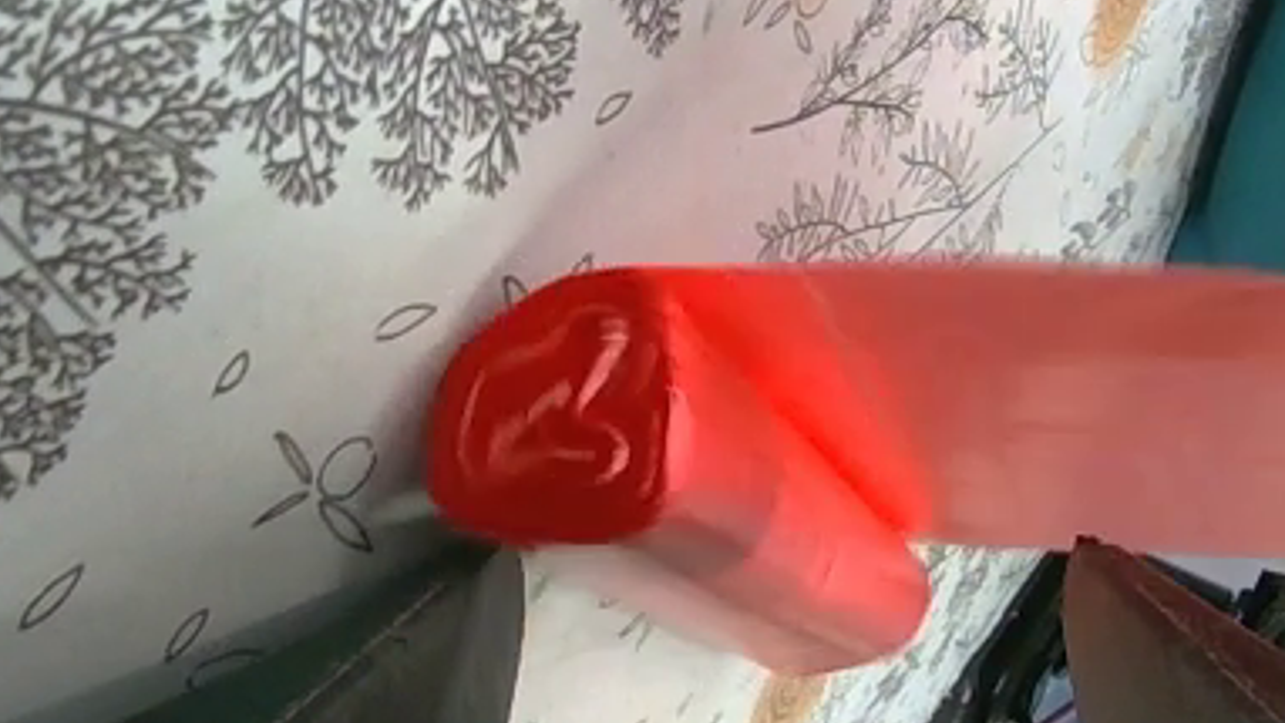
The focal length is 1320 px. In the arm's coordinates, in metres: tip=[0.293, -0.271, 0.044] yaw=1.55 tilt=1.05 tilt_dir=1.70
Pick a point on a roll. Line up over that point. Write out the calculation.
Roll: pixel (644, 452)
Going straight down, the gripper lands at: (763, 558)
Offset right in the picture: about -0.015 m
Offset up in the picture: about 0.028 m
Picture right, in the arm's axes = (cos(yaw), sin(yaw)) = (cos(1.55), sin(1.55)) = (0.021, 1.000)
Picture up, in the arm's axes = (-sin(yaw), cos(yaw)) = (-1.000, 0.021)
Move = offset right * picture right + offset up * picture up = -0.015 * (0.021, 1.000) + 0.028 * (-1.000, 0.021) = (-0.028, -0.014) m
New position = tip + move = (0.293, -0.271) + (-0.028, -0.014) = (0.265, -0.285) m
Distance to move = sqrt((-0.028)^2 + (-0.014)^2) = 0.031 m
Lined up already (within 0.02 m)? 0.031 >= 0.02, so no
